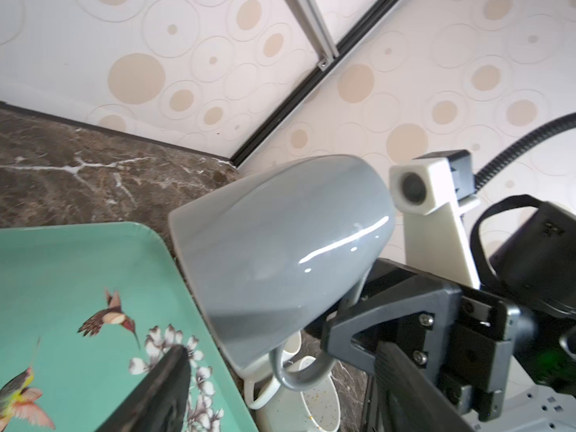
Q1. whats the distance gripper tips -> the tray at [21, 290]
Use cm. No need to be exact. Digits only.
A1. 31

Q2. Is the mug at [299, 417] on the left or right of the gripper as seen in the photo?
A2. right

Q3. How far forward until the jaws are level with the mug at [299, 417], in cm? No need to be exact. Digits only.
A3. 13

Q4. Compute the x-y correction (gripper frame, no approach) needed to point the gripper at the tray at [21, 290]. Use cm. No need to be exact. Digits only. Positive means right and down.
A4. [-26, 10]

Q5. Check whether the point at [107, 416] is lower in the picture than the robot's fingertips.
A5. yes

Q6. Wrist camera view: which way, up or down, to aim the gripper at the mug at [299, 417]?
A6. down

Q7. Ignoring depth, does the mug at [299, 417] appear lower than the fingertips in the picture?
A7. yes

